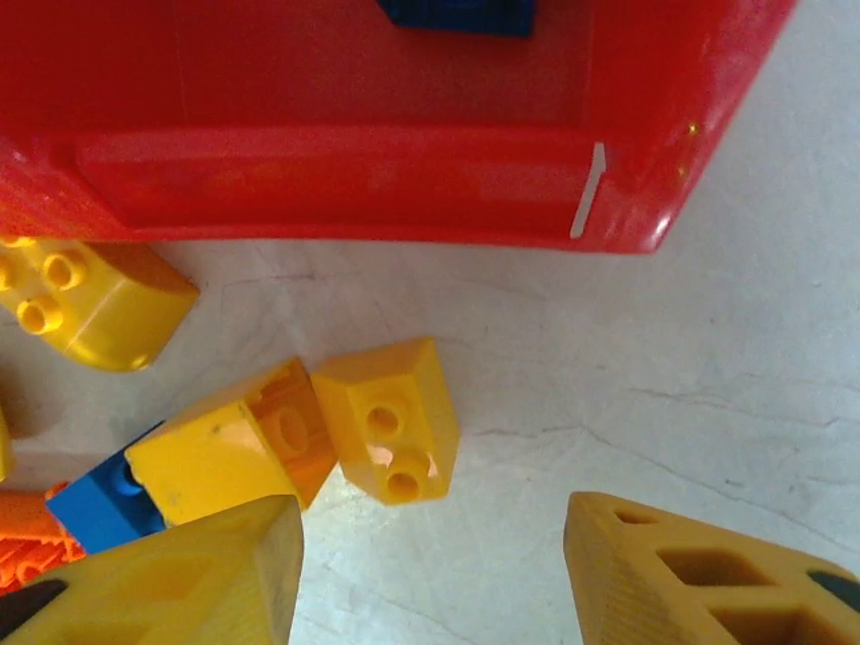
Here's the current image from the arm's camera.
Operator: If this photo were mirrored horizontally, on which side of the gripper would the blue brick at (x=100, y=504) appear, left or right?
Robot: right
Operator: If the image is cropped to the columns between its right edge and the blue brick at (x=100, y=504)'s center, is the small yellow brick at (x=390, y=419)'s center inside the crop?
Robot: yes
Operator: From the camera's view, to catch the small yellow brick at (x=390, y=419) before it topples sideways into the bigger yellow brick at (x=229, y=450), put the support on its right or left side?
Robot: left
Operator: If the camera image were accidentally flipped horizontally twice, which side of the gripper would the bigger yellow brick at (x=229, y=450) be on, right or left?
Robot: left
